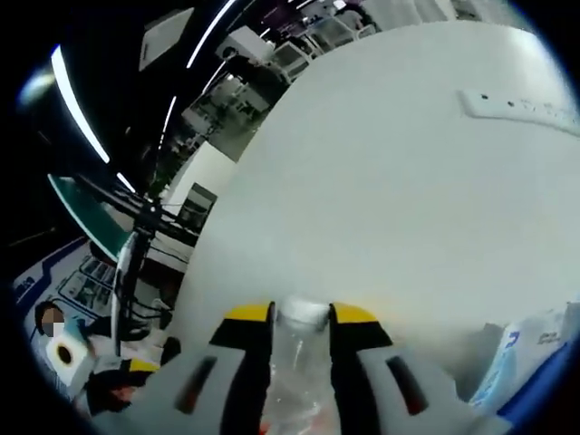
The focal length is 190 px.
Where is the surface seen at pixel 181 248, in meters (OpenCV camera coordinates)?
(-0.990, 0.245, 1.376)

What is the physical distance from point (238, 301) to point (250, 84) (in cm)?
368.8

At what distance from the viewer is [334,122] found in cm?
23.9

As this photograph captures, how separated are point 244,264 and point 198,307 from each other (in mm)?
136

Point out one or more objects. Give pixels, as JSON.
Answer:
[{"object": "clear bottle", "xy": [299, 363]}]

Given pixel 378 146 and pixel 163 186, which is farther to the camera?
pixel 163 186

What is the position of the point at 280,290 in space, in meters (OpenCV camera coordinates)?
(-0.017, 0.065, 0.167)

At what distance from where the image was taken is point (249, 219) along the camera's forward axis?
10.32 inches

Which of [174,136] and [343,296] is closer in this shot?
[343,296]

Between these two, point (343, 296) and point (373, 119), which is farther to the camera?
point (373, 119)

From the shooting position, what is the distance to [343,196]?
0.562 feet

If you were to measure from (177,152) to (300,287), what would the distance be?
5.50m

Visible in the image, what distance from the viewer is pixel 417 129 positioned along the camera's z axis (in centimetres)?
14.4

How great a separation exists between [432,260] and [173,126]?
5.67 m

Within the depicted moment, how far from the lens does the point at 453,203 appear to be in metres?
0.10

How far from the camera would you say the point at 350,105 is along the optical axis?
0.24m

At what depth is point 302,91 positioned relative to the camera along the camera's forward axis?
407mm

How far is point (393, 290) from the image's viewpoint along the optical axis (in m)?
0.11
